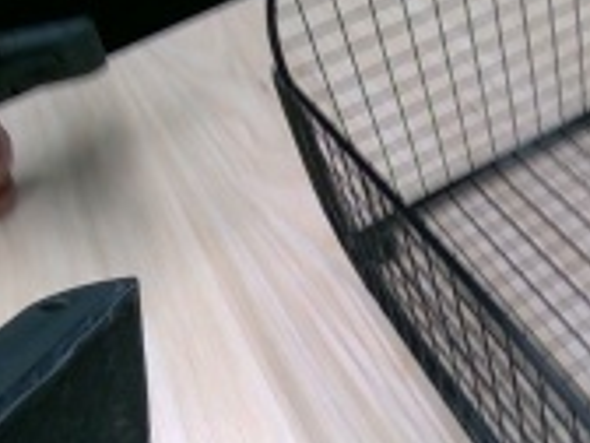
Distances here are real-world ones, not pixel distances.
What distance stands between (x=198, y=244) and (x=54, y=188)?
0.116 meters

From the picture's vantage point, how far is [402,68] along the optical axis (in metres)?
0.436

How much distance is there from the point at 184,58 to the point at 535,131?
0.248m

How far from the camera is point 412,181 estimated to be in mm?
367

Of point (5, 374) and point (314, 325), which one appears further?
point (314, 325)

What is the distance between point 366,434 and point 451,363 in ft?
0.134

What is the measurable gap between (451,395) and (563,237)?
0.090m

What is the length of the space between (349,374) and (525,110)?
0.170 meters

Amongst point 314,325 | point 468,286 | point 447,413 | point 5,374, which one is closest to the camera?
point 5,374

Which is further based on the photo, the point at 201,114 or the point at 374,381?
the point at 201,114

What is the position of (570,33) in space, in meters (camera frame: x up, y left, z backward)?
(0.105, -0.154, -0.411)

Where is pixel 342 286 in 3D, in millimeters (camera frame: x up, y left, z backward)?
(-28, -22, -332)

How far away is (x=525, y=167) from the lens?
0.346 metres

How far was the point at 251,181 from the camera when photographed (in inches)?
15.84

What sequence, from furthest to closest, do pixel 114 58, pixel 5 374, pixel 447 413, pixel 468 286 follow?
pixel 114 58, pixel 447 413, pixel 468 286, pixel 5 374

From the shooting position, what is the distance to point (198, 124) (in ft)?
1.489

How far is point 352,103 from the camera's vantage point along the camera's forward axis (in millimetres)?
426

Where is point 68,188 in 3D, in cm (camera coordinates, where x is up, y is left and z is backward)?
(1.8, 12.4, -44.7)

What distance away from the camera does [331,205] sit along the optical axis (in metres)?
0.325

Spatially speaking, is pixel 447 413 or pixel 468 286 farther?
pixel 447 413

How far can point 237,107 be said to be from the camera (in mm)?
457

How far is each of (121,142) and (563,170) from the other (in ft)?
0.843

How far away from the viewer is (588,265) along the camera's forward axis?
0.297 meters
